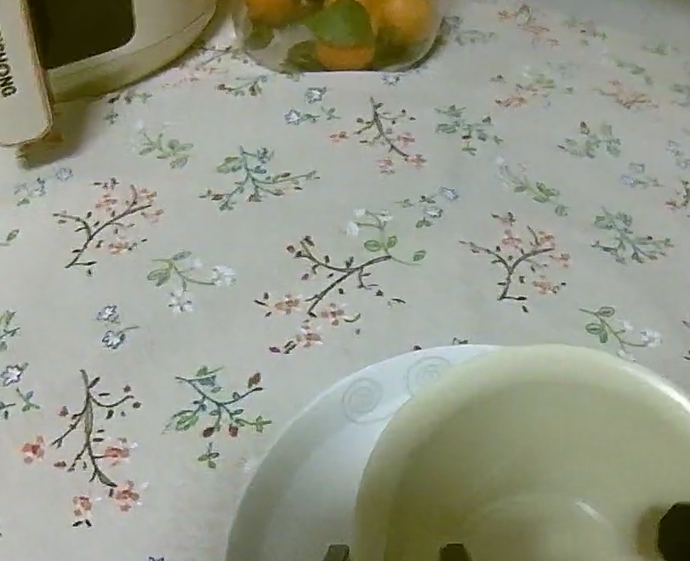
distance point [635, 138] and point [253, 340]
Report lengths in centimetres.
It comes to 29.9 centimetres.
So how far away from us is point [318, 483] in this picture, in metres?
The camera is 0.194 metres from point [318, 483].
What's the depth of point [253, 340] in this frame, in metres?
About 0.265 metres from the camera.
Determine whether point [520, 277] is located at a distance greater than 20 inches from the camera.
No.
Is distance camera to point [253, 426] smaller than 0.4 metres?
Yes.
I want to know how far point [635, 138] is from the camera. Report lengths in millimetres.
It's roughly 397 millimetres from the lens.
